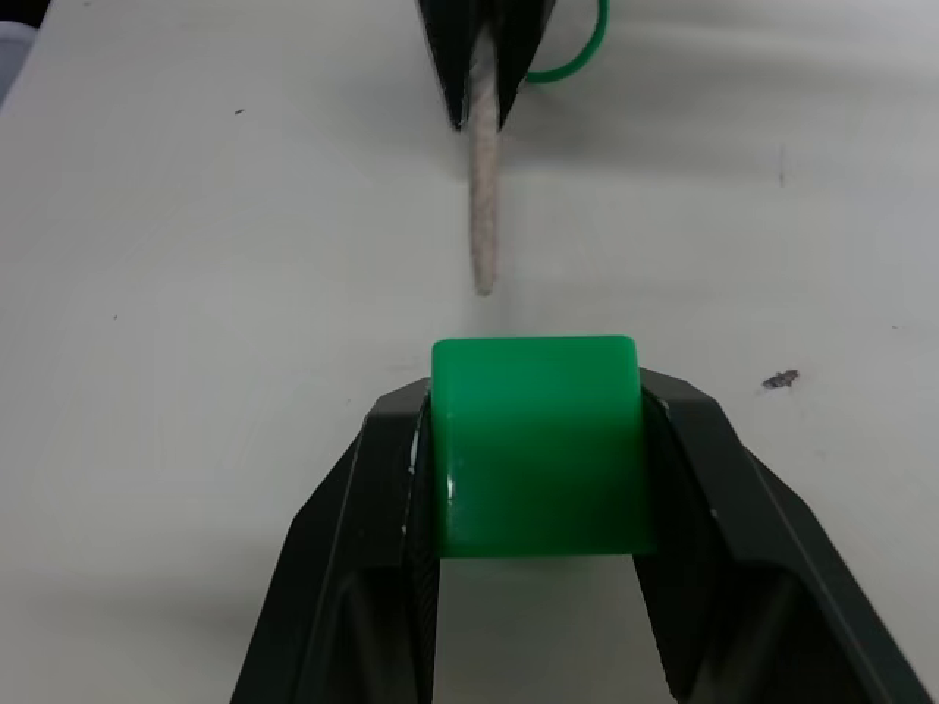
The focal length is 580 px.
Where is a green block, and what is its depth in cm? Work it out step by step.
Location: (536, 417)
Opposite edges: (539, 339), (544, 554)
Apparent span = √((544 - 539)² + (554 - 339)²) = 215 px
Actual span ≈ 2.9 cm
Depth = focal length × actual span / apparent span = 580 × 2.9 / 215 = 7.8 cm
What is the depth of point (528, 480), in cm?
7.4
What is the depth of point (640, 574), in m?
0.08
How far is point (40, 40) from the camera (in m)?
0.15
